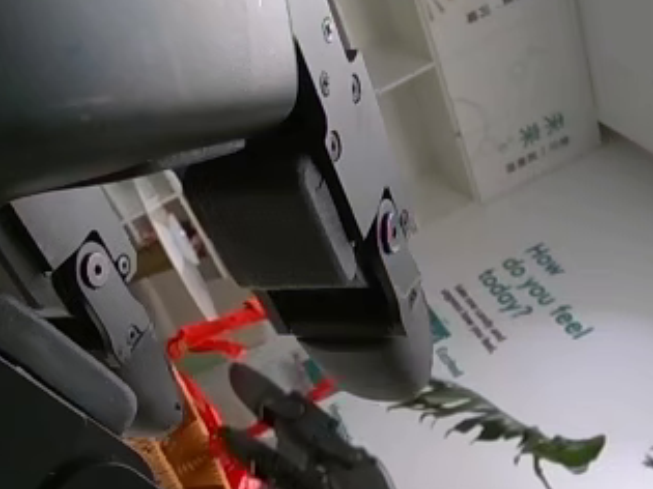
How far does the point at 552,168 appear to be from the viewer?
4309 mm

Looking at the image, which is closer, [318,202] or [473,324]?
[318,202]

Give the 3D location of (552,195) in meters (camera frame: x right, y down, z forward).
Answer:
(1.104, -0.230, 4.129)

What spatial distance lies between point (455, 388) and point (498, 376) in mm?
1228

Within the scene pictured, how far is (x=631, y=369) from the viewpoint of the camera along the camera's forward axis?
3151 mm

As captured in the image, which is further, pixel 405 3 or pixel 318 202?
pixel 405 3

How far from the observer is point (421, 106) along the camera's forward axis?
4.253 metres

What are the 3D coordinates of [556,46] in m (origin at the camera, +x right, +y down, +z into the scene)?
(1.084, -0.926, 4.055)

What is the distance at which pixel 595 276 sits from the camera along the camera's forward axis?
141.77 inches

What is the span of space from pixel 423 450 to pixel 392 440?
15.8 centimetres

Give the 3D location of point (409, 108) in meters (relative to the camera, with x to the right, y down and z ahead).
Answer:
(0.417, -0.681, 4.308)

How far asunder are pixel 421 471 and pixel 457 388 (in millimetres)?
1071

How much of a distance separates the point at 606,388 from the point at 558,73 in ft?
5.532

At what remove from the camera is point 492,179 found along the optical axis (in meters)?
4.296

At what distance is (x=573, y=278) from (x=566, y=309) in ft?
0.610

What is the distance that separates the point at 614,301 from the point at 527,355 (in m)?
0.427

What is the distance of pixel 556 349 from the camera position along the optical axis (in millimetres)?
3379

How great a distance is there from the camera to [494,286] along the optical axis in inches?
150.01

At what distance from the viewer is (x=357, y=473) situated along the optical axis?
1.613ft

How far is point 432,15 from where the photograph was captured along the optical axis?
3.839 meters
